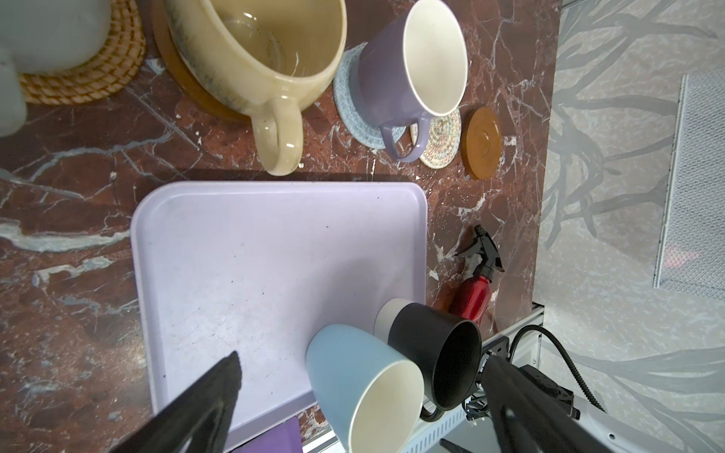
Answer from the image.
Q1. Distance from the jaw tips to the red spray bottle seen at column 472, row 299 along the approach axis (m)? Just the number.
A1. 0.254

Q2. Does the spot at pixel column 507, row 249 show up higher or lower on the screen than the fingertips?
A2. Higher.

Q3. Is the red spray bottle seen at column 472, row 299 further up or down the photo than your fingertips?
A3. Up.

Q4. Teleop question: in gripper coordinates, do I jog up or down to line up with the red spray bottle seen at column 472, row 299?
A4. down

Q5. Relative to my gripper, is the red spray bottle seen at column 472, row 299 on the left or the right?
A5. right

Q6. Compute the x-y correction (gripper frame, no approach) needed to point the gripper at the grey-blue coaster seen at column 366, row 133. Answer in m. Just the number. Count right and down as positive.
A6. 0.009, -0.046

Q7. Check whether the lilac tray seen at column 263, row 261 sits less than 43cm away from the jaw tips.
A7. Yes.

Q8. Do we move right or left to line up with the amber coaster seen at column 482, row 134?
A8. right

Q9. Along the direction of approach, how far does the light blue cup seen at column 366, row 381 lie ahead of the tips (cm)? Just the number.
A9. 6.2

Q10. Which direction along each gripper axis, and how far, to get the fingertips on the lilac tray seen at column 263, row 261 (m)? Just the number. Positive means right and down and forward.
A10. -0.090, 0.048, 0.140

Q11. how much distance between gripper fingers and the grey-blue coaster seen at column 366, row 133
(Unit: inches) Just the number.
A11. 9.7

